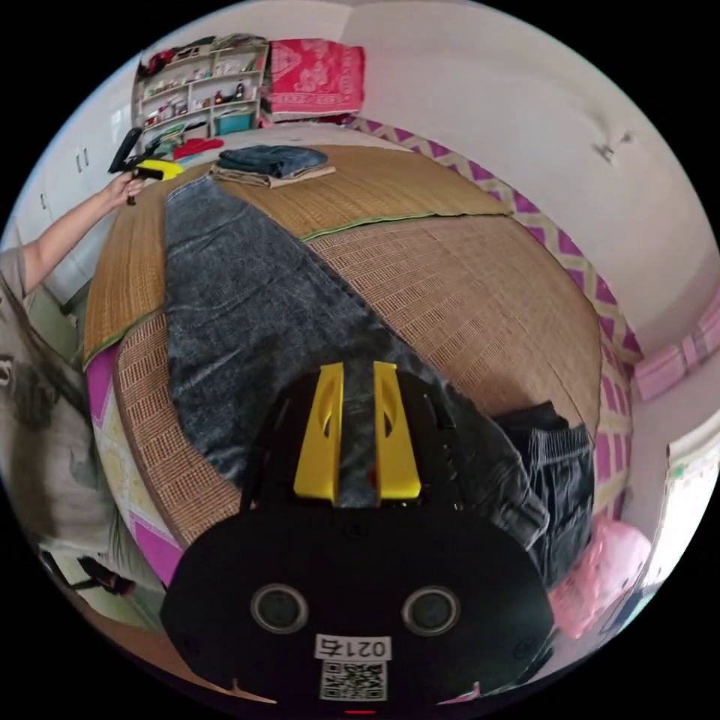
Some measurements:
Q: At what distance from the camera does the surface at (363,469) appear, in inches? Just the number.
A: 9.4
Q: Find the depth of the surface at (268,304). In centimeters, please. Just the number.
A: 30.1
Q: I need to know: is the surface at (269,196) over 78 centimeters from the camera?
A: No
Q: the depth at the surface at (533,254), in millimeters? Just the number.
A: 771
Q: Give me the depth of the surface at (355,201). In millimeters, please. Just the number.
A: 502
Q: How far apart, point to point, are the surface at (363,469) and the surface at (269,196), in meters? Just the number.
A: 0.672
